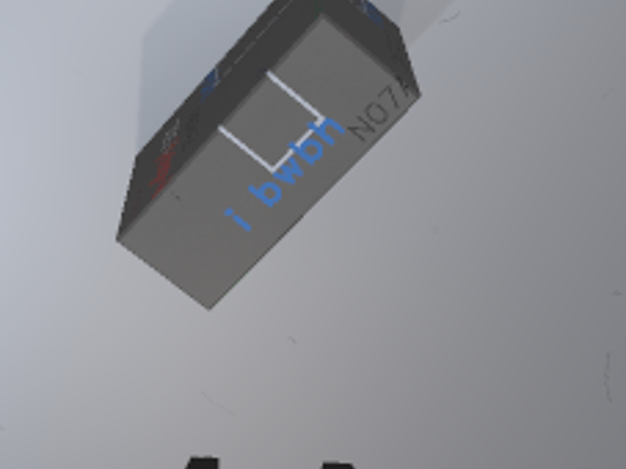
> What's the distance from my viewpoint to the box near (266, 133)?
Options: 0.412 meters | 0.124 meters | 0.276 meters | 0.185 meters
0.276 meters
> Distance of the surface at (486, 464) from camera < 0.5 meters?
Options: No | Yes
Yes
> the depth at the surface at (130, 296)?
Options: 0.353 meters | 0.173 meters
0.353 meters
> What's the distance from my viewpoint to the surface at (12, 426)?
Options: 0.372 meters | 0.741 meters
0.372 meters
